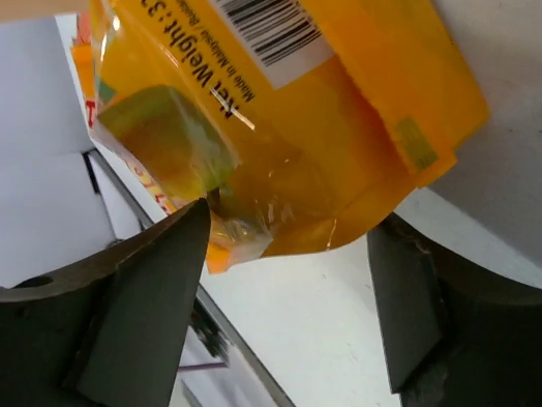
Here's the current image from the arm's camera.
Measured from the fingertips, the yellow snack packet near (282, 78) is 6.7 cm away.
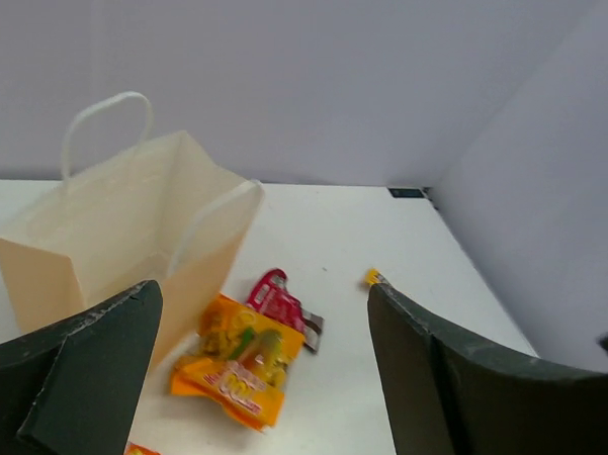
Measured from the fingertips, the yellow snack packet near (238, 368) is 34.9 cm away.
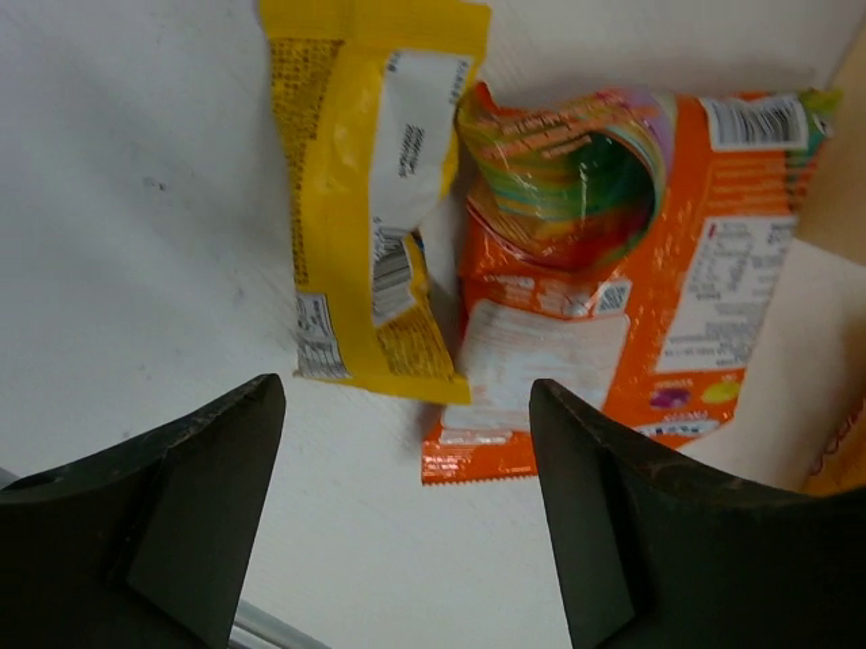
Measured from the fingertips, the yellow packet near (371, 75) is 8.8 cm away.
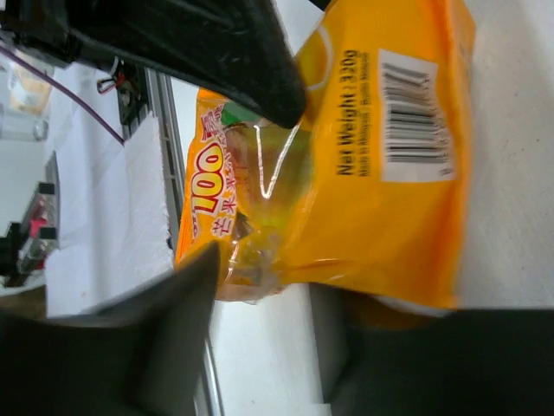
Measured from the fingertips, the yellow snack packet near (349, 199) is 6.0 cm away.
